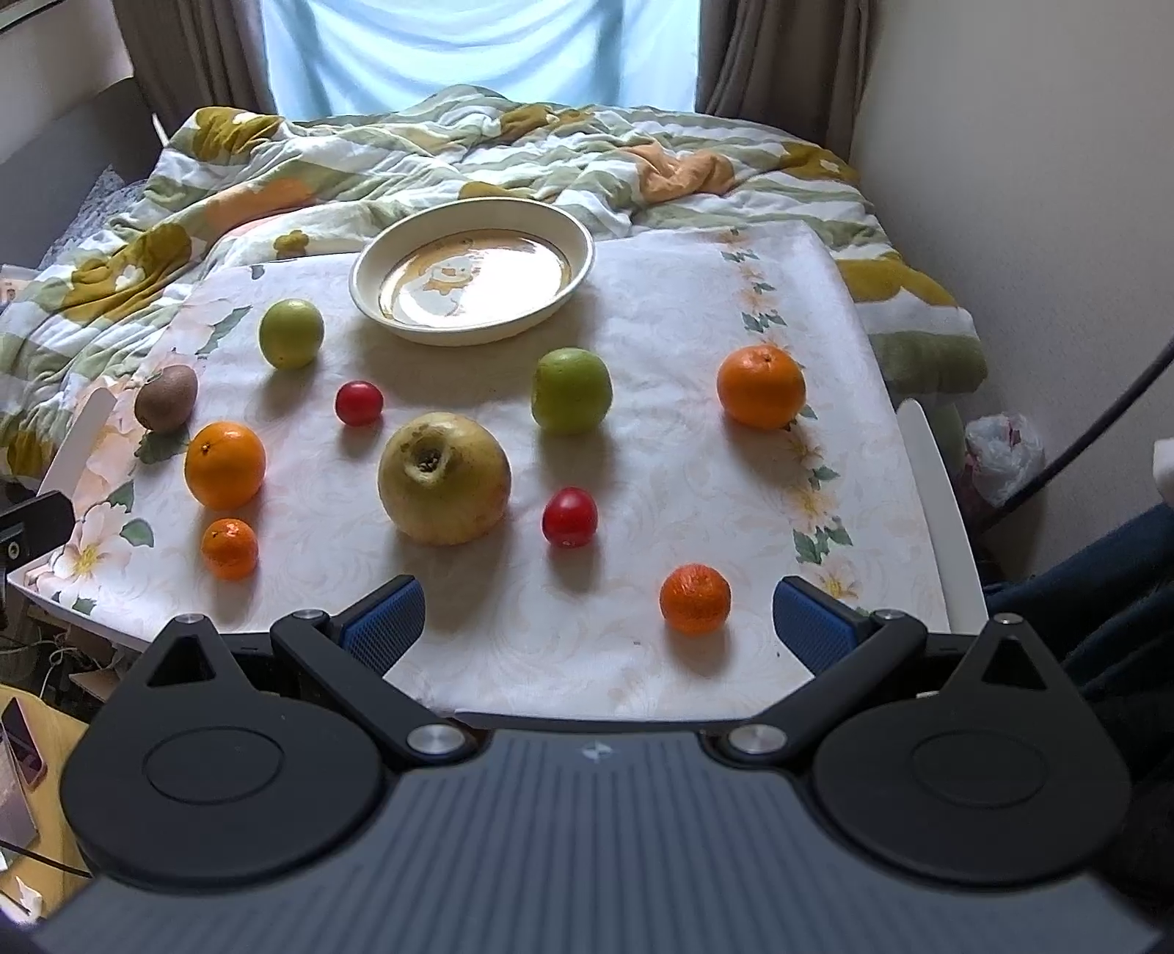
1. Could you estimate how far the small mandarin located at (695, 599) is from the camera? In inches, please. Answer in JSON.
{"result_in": 9.9}
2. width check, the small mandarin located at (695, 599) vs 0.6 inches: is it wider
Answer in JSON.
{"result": true}
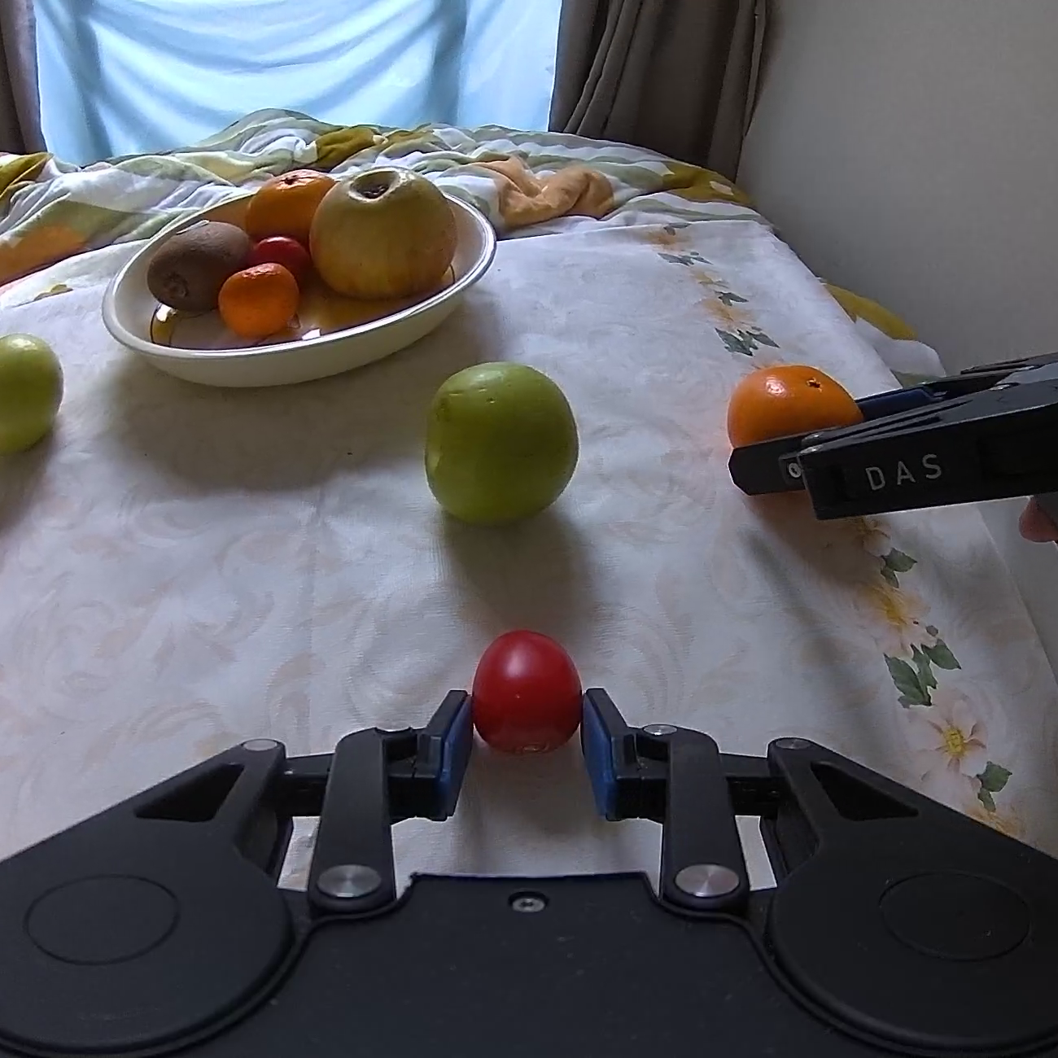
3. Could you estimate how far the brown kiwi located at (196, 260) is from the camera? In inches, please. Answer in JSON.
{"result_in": 9.0}
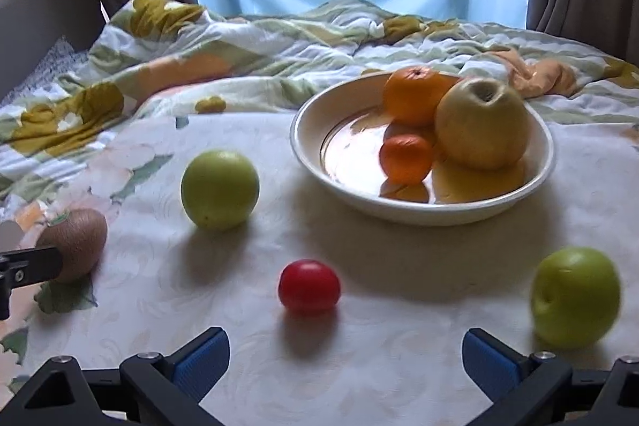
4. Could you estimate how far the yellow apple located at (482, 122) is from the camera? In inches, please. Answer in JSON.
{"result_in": 9.8}
